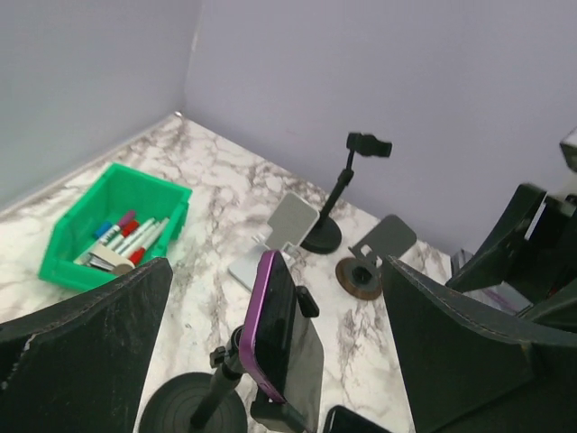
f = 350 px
1. What's the along-axis gap between the gripper tips and the pale grey plastic stand near (293,218)? Use centimeters. Use a full sentence.
Measured along the approach axis, the fingertips are short of the pale grey plastic stand near (293,218) by 26.8 centimetres.
2. Checking: how far is the phone stand near (183,414) from my camera right now? Use centimeters. Use a full sentence.
The phone stand near (183,414) has a depth from the camera of 36.6 centimetres.
3. In this wrist-cam shot, is the phone stand near (183,414) on the left or the right side of the fingers? Use a full sentence.
The side of the gripper that the phone stand near (183,414) is on is the left.
